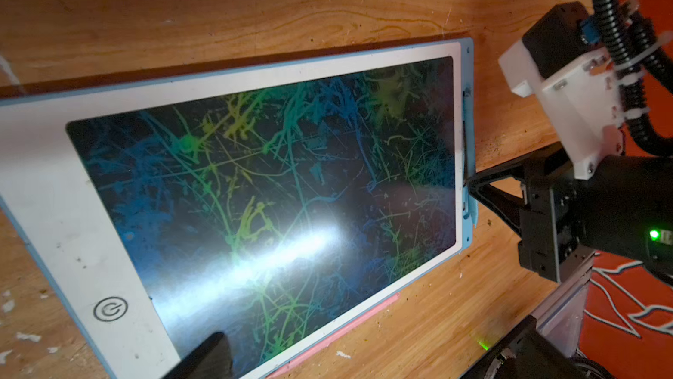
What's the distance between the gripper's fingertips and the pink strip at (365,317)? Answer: From the end effector fingertips to the pink strip at (365,317) it is 165 millimeters.
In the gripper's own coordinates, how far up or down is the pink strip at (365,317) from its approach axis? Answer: The up/down offset of the pink strip at (365,317) from the tool axis, in the tool frame, is 121 millimeters down.
